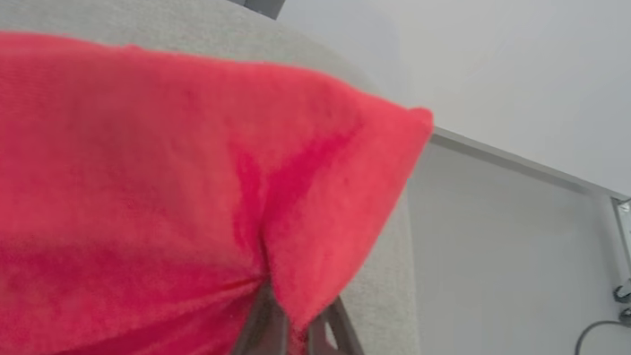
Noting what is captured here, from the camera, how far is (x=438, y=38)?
1.988ft

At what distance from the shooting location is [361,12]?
581mm

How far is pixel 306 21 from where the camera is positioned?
0.590 metres

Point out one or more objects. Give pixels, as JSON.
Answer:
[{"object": "garment", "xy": [33, 232]}]

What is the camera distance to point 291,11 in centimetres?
57.5

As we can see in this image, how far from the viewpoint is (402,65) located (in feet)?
2.126
